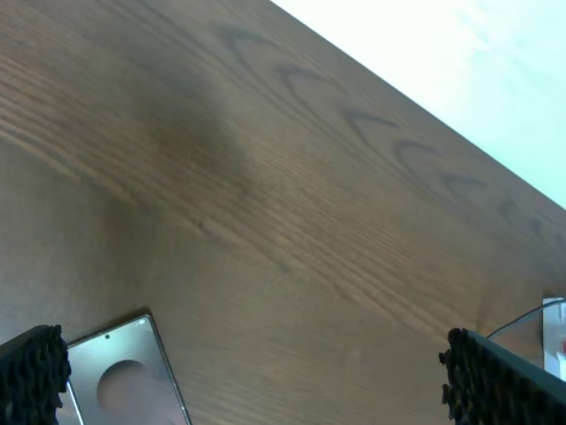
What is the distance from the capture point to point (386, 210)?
0.544 m

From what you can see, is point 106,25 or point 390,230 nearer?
point 106,25

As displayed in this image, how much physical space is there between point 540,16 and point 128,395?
60.9 cm

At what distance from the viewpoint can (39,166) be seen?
1.121ft

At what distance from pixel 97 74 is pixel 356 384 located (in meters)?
0.438

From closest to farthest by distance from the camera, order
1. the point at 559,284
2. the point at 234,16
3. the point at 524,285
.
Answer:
the point at 234,16
the point at 524,285
the point at 559,284

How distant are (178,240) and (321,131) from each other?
24.7cm

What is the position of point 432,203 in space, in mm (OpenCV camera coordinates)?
(223, -14, 596)

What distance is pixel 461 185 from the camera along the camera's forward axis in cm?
64.4

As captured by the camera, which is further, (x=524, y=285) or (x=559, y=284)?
(x=559, y=284)

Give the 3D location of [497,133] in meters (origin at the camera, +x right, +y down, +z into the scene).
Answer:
(0.354, -0.131, 0.661)

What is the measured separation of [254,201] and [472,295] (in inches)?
14.51

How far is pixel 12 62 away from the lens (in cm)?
35.2

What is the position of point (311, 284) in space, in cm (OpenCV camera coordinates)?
(3.3, 8.3, 45.4)

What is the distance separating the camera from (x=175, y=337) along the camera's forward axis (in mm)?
363

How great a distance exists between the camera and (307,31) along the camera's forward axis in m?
0.558

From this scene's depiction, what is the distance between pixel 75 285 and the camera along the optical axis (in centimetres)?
33.2

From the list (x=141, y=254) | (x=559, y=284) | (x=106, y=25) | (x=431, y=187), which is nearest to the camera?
(x=141, y=254)

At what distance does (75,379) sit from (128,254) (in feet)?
0.370

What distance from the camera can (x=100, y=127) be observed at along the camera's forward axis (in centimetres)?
37.9

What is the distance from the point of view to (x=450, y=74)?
1.906ft

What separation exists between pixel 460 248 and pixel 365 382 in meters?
0.267

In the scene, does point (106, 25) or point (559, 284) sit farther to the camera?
point (559, 284)
